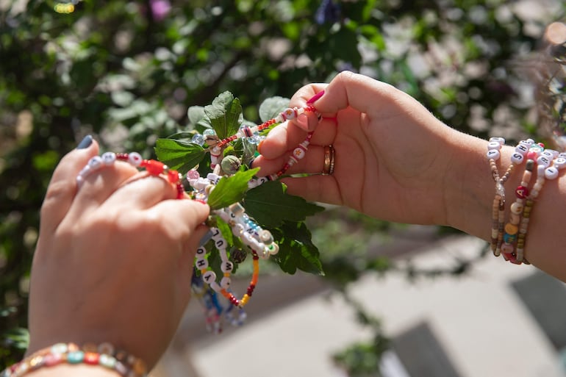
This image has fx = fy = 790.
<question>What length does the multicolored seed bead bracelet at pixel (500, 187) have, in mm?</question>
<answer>I'd put the multicolored seed bead bracelet at pixel (500, 187) at 62 millimeters.</answer>
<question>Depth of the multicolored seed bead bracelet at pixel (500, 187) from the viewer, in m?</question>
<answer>Estimated at 0.417 meters.</answer>
